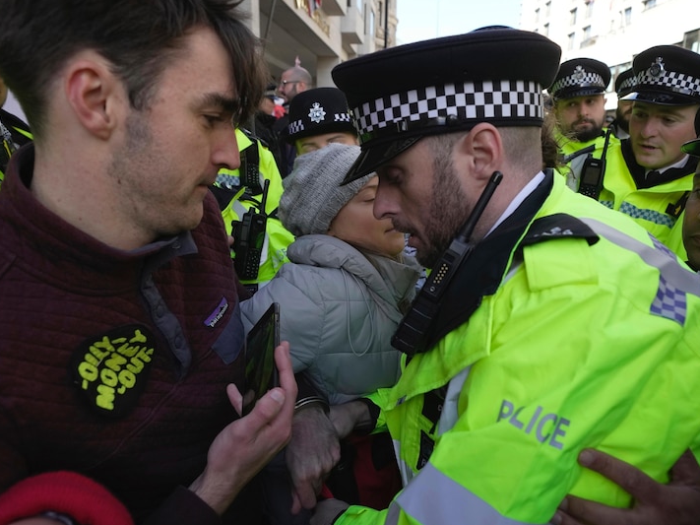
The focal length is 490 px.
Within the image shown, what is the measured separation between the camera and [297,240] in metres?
2.10

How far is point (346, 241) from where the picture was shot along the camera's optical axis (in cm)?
210

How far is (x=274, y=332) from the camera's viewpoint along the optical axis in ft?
4.50

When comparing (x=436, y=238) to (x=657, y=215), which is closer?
(x=436, y=238)

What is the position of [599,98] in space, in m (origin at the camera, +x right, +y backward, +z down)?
(2.51, -5.19, -1.67)

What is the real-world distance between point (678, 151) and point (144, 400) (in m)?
3.73

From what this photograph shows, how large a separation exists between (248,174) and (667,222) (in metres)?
2.91

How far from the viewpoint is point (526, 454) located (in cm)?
99

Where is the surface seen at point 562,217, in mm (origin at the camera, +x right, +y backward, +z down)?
(533, -1282, -114)

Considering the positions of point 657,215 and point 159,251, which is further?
point 657,215

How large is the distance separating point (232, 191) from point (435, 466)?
2.85 metres

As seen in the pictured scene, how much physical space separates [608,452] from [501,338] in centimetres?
31

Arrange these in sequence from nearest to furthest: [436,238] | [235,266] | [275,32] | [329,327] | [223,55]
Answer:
[223,55] < [436,238] < [329,327] < [235,266] < [275,32]

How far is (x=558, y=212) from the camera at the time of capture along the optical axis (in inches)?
52.6

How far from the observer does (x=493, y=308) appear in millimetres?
1196

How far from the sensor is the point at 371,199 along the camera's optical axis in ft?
6.88

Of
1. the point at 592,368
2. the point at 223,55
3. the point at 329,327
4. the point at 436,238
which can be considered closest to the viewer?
the point at 592,368

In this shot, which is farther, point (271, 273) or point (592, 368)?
point (271, 273)

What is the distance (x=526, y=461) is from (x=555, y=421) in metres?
0.10

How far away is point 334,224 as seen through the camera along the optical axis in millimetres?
2117

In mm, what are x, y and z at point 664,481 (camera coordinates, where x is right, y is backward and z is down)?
(724, -1193, 506)

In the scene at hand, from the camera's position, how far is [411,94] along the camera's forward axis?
4.66ft

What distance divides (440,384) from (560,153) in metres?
1.61
